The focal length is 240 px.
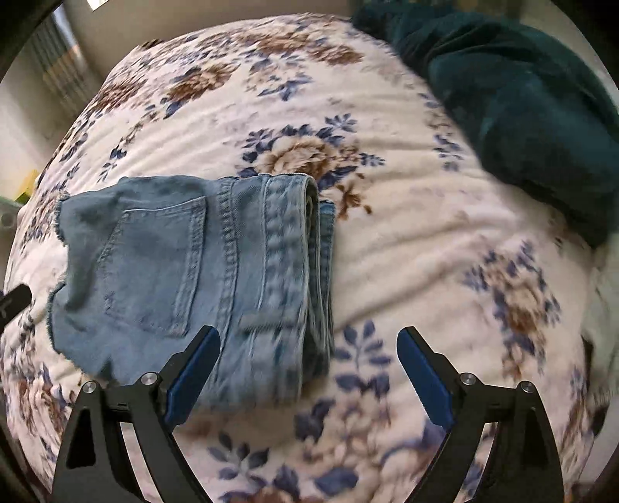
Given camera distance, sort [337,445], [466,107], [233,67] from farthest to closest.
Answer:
[233,67], [466,107], [337,445]

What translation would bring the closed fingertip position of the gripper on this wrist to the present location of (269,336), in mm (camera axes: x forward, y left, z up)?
(25, 26, -13)

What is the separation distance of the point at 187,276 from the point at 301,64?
407mm

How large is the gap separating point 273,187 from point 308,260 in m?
0.07

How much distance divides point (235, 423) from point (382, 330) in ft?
0.48

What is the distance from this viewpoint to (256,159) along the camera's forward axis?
9.61 inches

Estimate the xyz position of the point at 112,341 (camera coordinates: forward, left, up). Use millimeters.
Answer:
(149, 170, -68)

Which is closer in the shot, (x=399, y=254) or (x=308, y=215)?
(x=308, y=215)

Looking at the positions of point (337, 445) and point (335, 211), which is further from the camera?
point (335, 211)

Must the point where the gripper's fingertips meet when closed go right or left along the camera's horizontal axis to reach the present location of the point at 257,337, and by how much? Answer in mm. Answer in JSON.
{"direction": "left", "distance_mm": 34}

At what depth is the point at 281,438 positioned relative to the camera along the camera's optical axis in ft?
0.52

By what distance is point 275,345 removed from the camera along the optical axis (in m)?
0.15

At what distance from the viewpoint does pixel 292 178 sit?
18.5 cm

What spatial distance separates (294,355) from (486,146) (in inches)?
14.90

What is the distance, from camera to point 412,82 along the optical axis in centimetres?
30.8

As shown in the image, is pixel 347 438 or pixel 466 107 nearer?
pixel 347 438

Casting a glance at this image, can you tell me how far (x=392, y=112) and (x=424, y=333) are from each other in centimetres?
28.9

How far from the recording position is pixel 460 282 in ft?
0.65

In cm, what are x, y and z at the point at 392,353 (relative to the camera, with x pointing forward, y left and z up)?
(18.1, -7.2, -7.6)

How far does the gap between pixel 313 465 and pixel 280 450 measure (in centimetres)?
3.3

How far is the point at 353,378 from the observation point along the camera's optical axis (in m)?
0.17

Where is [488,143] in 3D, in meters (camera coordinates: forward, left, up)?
(0.248, -0.277, 0.182)

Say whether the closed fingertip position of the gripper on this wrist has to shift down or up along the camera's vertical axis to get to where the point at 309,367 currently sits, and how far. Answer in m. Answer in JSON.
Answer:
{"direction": "down", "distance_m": 0.040}

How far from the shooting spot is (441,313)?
7.50 inches

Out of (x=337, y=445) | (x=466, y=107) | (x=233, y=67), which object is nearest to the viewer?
(x=337, y=445)

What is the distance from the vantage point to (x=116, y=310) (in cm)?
16.1

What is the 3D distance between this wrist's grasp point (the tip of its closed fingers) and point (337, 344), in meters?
0.07
